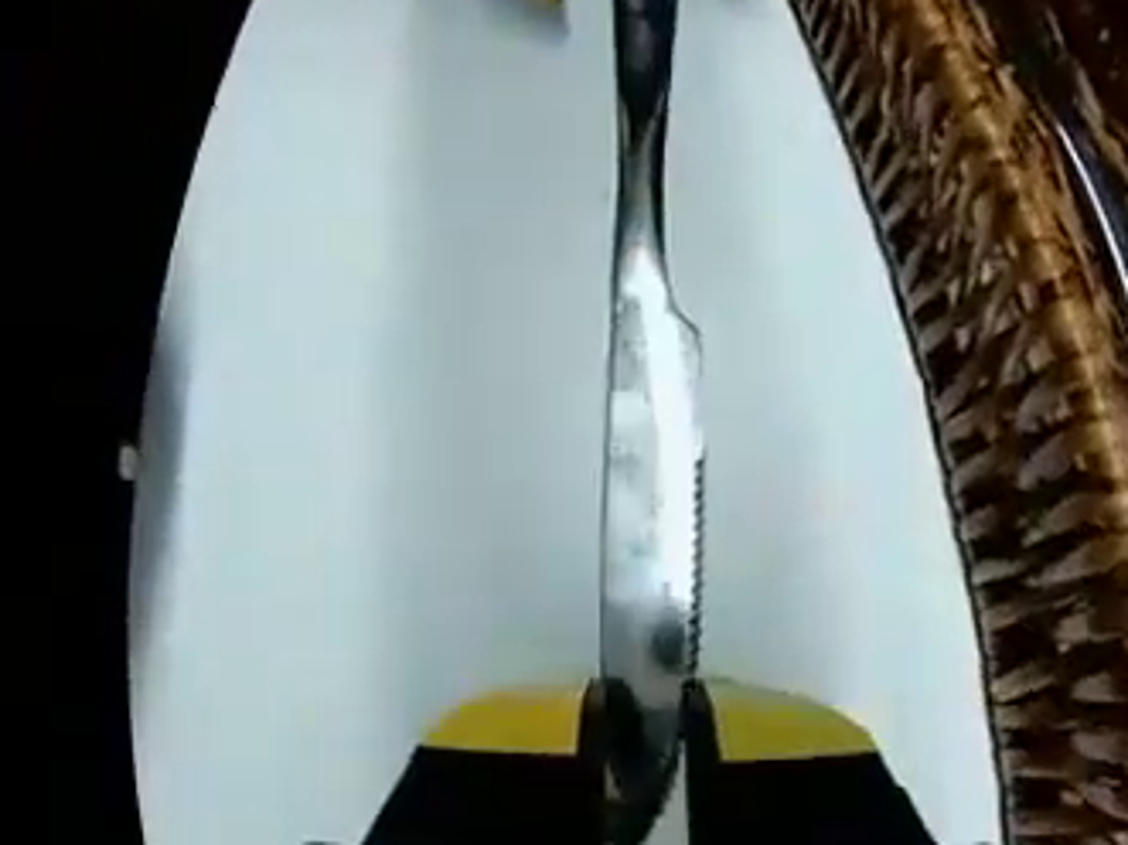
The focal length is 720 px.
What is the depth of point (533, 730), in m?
0.088
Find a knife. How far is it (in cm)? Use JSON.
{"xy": [652, 407], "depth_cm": 13.8}
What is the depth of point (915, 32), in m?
0.120
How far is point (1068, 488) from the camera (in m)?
0.093
